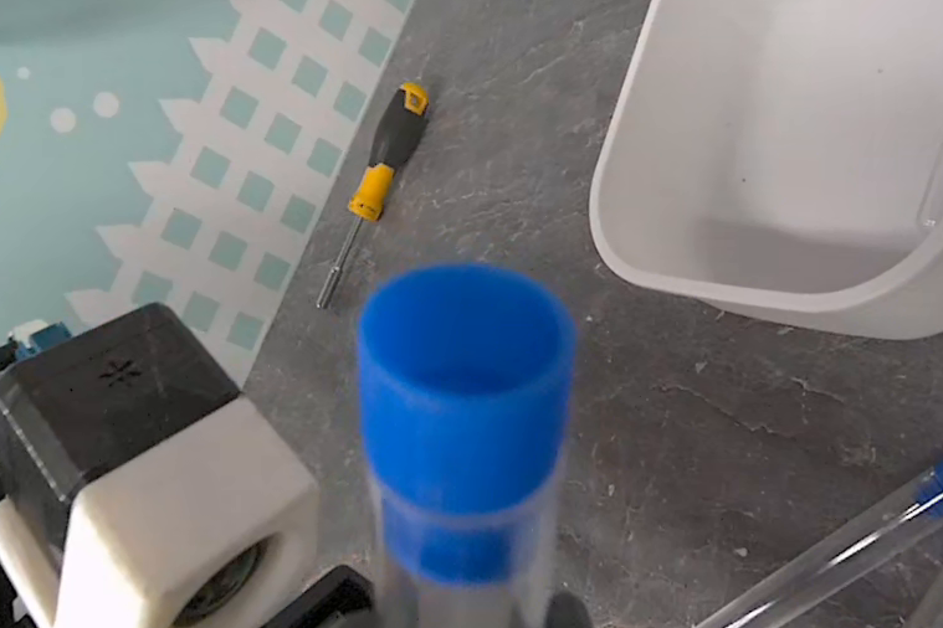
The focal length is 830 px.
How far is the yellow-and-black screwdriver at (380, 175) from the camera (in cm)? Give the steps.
True span ~ 18.4 cm
Edge pixels: (323, 308), (419, 85)
Span in pixels = sqrt((419 - 323)**2 + (308 - 85)**2) = 243 px
Depth = focal length * true span / span in pixels = 830 * 18.4 / 243 = 62.8 cm
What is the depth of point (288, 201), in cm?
83.5
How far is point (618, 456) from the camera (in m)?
0.393
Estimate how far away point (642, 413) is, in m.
0.392
